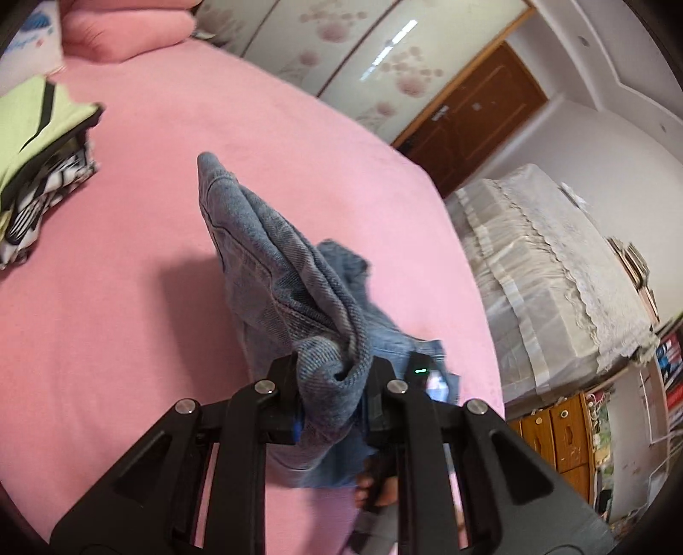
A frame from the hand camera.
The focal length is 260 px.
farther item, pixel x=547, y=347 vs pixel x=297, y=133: pixel x=547, y=347
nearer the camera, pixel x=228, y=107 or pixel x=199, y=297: pixel x=199, y=297
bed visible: yep
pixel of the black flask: no black flask in view
